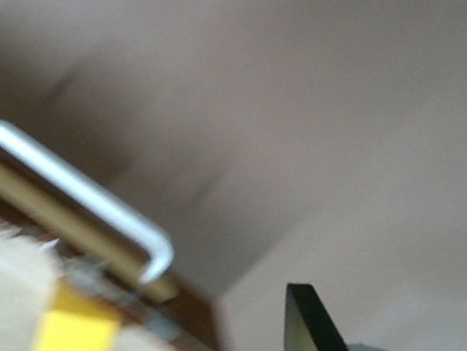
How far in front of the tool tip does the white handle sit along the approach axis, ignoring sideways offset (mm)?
188

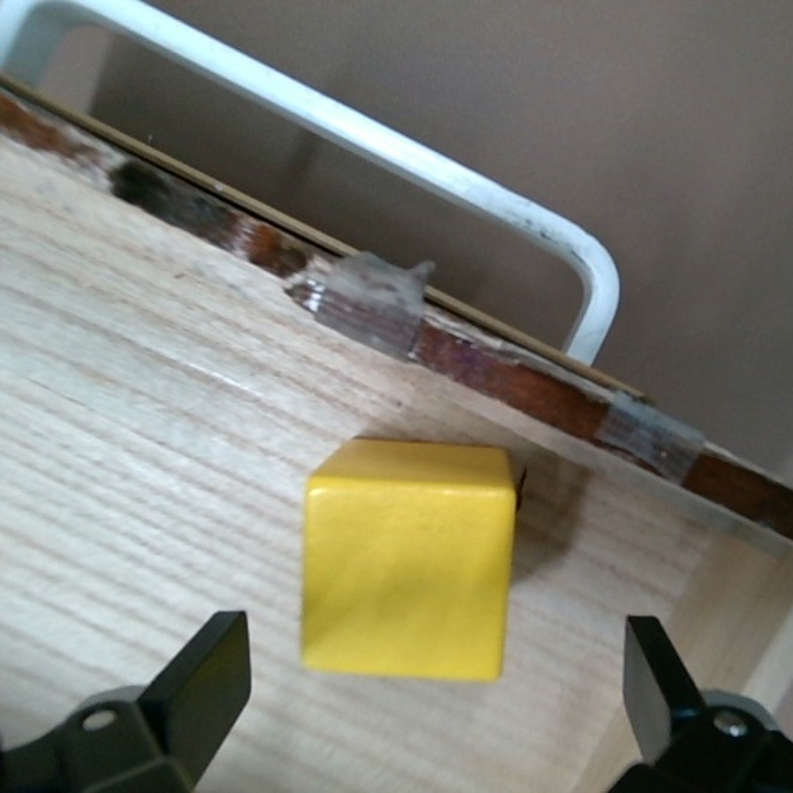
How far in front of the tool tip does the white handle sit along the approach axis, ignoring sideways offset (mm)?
8

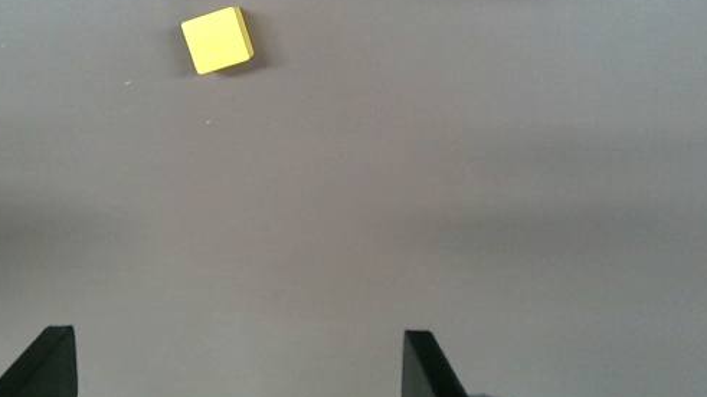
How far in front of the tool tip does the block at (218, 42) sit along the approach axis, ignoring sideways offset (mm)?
349

